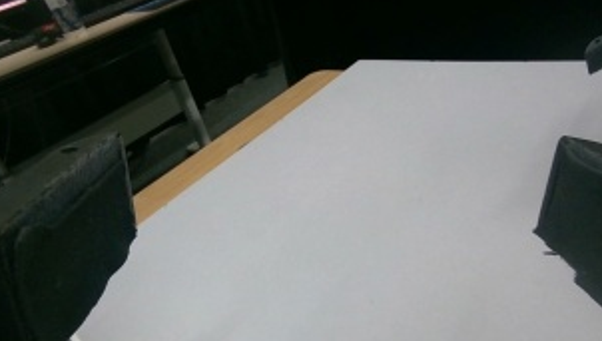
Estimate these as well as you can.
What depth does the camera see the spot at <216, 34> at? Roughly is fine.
About 2.43 m.

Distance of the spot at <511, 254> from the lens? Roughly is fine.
About 0.31 m.

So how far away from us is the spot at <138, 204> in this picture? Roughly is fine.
About 0.53 m.

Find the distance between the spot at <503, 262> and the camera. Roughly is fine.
About 0.30 m.

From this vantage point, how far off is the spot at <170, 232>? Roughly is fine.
About 0.44 m.

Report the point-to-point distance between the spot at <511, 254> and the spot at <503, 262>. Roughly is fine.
About 0.01 m.

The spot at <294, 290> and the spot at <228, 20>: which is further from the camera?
The spot at <228, 20>.

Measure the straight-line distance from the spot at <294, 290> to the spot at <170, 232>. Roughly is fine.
About 0.17 m.

